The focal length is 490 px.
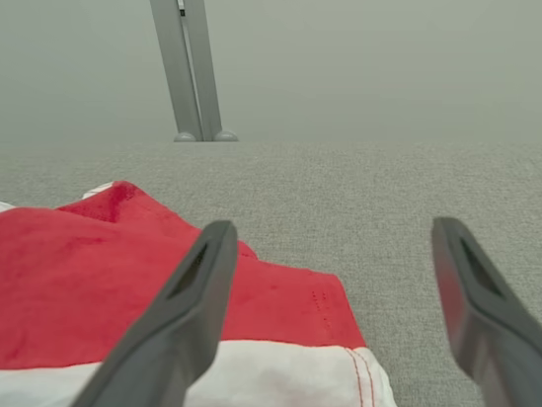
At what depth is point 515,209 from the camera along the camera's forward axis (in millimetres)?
323

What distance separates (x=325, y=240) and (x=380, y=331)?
3.15 inches

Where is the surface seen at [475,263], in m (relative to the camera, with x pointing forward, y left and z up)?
(0.090, -0.039, -0.011)

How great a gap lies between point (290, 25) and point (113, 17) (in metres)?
0.259

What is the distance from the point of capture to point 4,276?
20.4 centimetres

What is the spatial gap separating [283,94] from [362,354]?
597 mm

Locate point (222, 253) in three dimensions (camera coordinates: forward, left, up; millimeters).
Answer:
(98, 9, -10)

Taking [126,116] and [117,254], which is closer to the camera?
[117,254]

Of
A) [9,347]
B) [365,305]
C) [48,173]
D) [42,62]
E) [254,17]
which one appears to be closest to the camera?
[9,347]

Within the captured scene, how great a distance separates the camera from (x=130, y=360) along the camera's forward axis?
7.4cm

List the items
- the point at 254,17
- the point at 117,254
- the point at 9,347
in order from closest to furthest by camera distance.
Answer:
the point at 9,347 → the point at 117,254 → the point at 254,17

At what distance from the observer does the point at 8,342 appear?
0.615 feet

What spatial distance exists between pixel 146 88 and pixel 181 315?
745 millimetres

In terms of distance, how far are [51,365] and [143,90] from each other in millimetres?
654

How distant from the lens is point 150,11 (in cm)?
71.4

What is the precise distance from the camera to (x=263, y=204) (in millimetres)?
349

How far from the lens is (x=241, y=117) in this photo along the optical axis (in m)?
0.787

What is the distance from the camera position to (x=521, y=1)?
64.7 cm

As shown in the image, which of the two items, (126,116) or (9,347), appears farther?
(126,116)

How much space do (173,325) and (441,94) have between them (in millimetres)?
732

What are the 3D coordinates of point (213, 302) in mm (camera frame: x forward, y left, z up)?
(91, 10, -18)

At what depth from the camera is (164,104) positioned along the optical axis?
0.790 m

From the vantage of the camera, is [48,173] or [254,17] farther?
[254,17]
